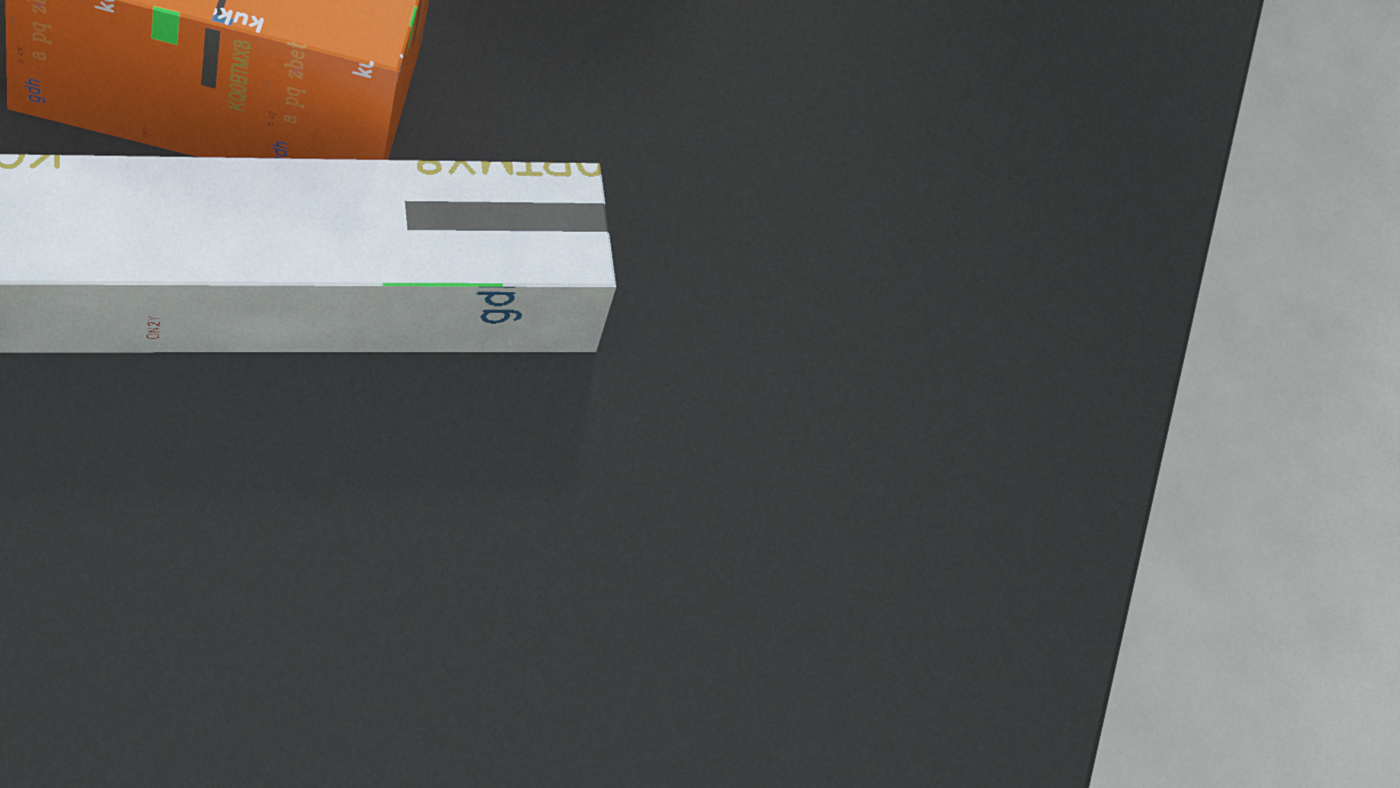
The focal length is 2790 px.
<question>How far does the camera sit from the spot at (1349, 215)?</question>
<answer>About 179.5 centimetres.</answer>
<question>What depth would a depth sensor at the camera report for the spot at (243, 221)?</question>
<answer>About 83.5 centimetres.</answer>
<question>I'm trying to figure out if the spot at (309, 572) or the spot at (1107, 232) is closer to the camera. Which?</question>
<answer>The spot at (309, 572).</answer>
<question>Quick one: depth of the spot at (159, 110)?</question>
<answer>About 87.4 centimetres.</answer>
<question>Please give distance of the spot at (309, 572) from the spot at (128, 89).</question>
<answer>About 16.7 centimetres.</answer>
